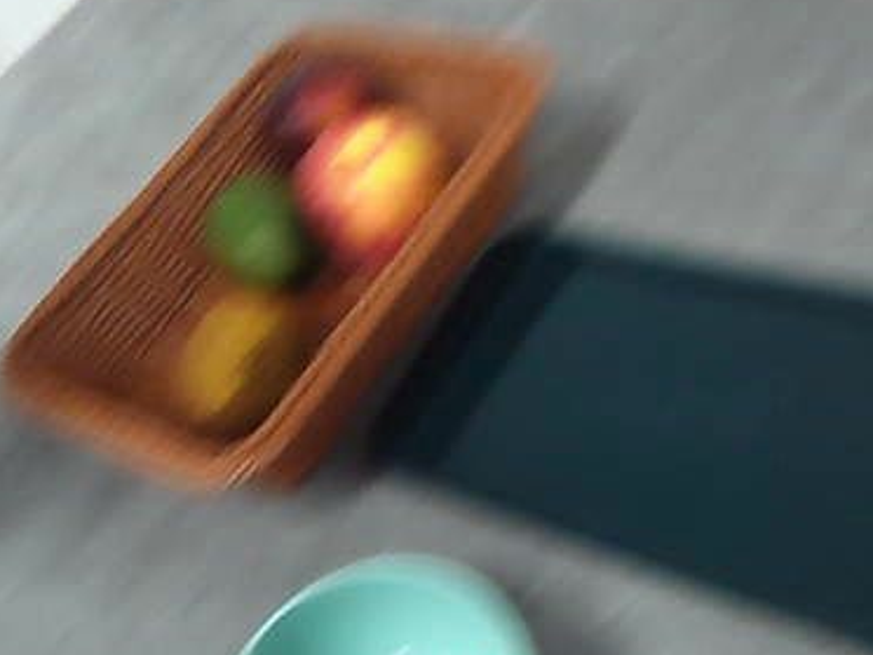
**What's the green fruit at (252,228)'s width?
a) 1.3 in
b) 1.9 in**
b) 1.9 in

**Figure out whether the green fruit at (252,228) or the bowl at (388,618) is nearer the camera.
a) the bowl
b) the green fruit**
a) the bowl

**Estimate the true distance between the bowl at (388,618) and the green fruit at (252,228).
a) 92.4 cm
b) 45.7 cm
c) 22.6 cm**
c) 22.6 cm

